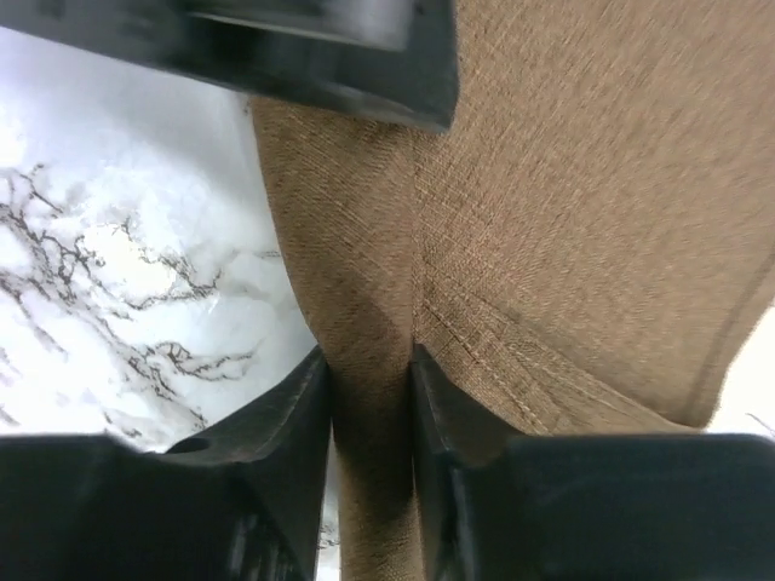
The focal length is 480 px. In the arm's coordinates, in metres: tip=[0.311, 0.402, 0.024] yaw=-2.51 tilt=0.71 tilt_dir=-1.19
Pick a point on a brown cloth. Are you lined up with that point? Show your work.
Brown cloth: at (572, 247)
Going straight down, the gripper lands at: (371, 355)
Gap right in the image ≈ 0.072 m
Gap up in the image ≈ 0.030 m
Image right, in the arm's axes = (cos(yaw), sin(yaw)) = (cos(-2.51), sin(-2.51)) = (-0.807, -0.590)
Image up, in the arm's axes = (-sin(yaw), cos(yaw)) = (0.590, -0.807)
Move = gap right × image right + gap up × image up = 0.072 × (-0.807, -0.590) + 0.030 × (0.590, -0.807) = (-0.040, -0.067) m
New position = tip + move = (0.311, 0.402) + (-0.040, -0.067) = (0.271, 0.335) m
Distance to move = √((-0.040)² + (-0.067)²) = 0.078 m
Lined up (within 0.02 m)? 0.078 ≥ 0.02, so no
